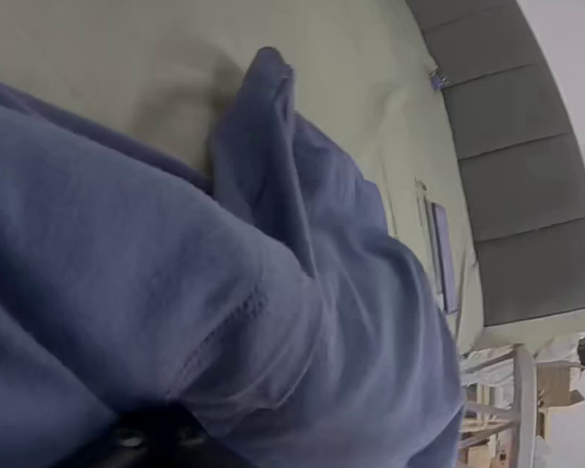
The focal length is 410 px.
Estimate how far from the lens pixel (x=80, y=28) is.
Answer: Depth: 8.9 cm.
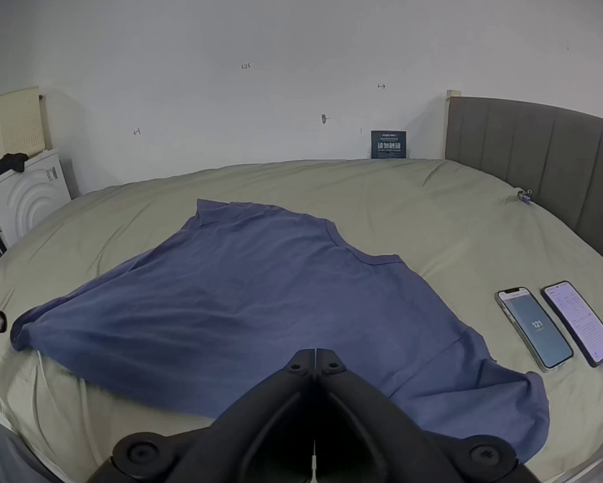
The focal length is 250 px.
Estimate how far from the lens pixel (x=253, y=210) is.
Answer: Depth: 54.1 cm.
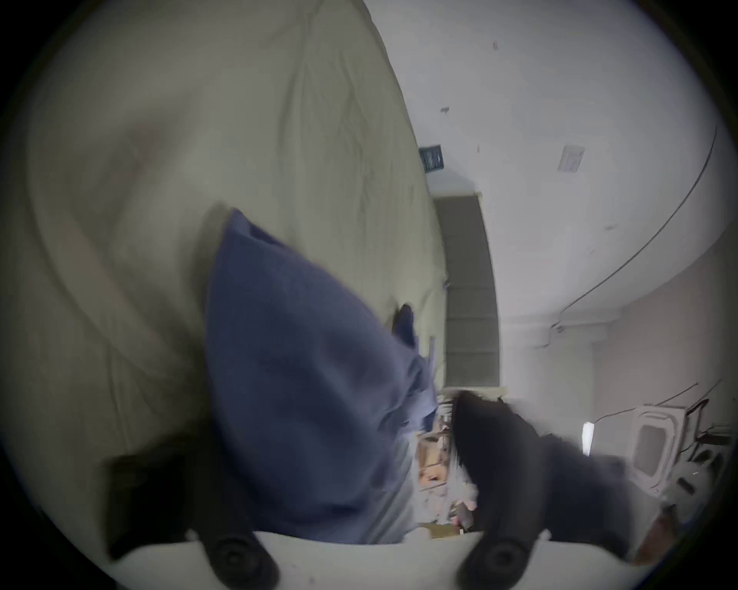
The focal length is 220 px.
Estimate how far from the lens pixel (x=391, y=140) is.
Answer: Depth: 30.2 cm.
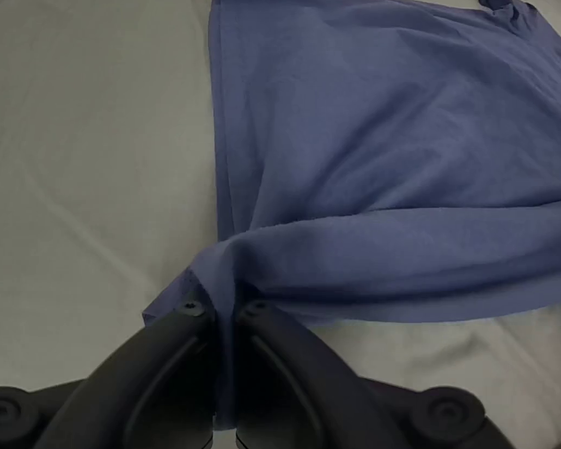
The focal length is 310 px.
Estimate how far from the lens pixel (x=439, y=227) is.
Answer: Depth: 16.4 cm.
